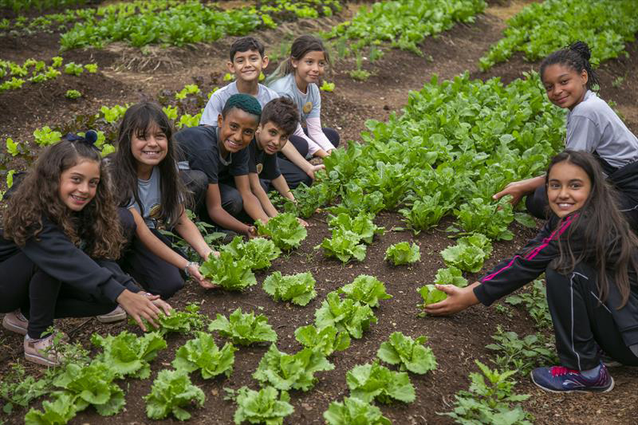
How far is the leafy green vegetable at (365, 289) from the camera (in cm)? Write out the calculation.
Edge pixels: (339, 289), (391, 296)
Real size ≈ 33.0 cm
Size in pixels = √((391 − 339)² + (296 − 289)²) = 52 px
Focal length ≈ 640 px
Distance = focal length × real size ÷ size in pixels = 640 × 33.0 ÷ 52 = 406.2 cm
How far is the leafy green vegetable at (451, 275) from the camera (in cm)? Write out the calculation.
Edge pixels: (434, 276), (467, 280)
Real size ≈ 22.0 cm
Size in pixels = √((467 − 434)² + (280 − 276)²) = 33 px
Distance = focal length × real size ÷ size in pixels = 640 × 22.0 ÷ 33 = 426.7 cm
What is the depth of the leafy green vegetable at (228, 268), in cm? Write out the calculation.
Edge pixels: (201, 264), (256, 283)
Real size ≈ 37.4 cm
Size in pixels = √((256 − 201)² + (283 − 264)²) = 58 px
Distance = focal length × real size ÷ size in pixels = 640 × 37.4 ÷ 58 = 412.7 cm
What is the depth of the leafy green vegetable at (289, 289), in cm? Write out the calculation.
Edge pixels: (262, 288), (315, 288)
Real size ≈ 34.1 cm
Size in pixels = 315 − 262 = 53 px
Distance = focal length × real size ÷ size in pixels = 640 × 34.1 ÷ 53 = 411.8 cm
